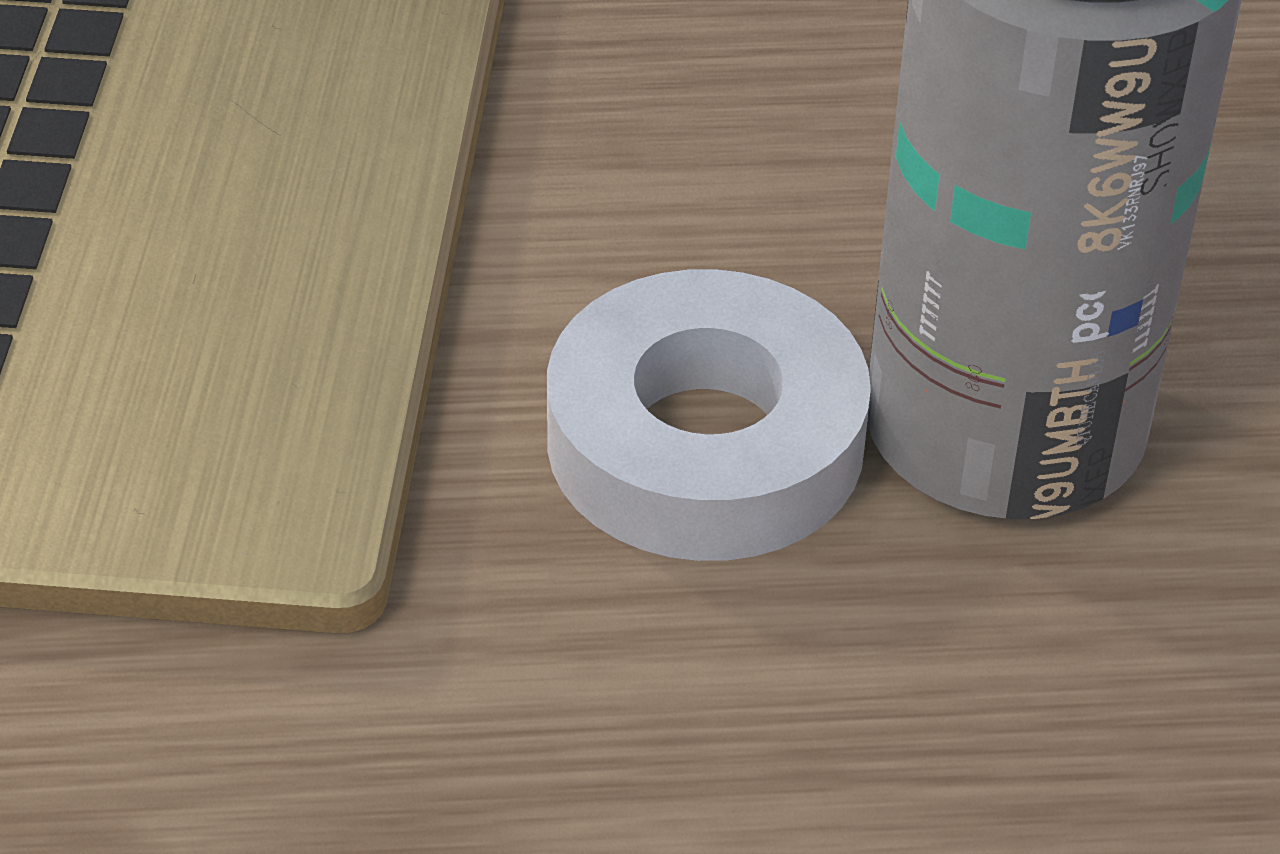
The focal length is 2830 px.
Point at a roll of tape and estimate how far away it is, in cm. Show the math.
Pixel: (697, 473)
Edge pixels: (547, 415), (867, 415)
Apparent size = 867 − 547 = 320 px
Physical size ≈ 6.8 cm
Depth = focal length × physical size / apparent size = 2830 × 6.8 / 320 = 60.1 cm
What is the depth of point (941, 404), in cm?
58.1
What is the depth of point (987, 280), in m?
0.551
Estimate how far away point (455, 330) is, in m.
0.642
